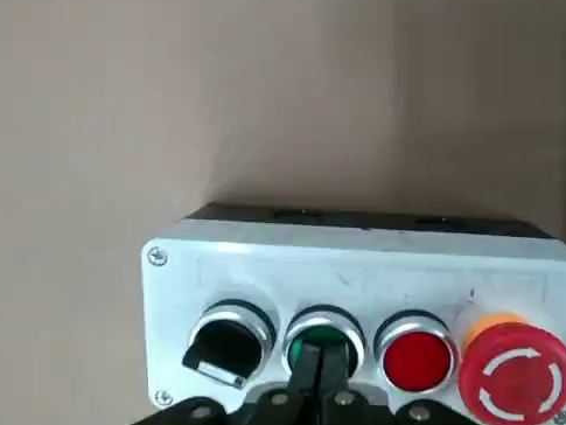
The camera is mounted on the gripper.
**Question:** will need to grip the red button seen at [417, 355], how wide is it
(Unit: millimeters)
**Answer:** The red button seen at [417, 355]: about 23 mm.

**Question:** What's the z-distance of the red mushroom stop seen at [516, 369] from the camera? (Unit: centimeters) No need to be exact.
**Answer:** Looks like 15 cm.

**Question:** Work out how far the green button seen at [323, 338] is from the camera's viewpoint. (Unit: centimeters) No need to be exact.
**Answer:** About 16 cm.

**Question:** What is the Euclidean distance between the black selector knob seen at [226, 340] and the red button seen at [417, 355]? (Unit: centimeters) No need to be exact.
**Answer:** 7 cm

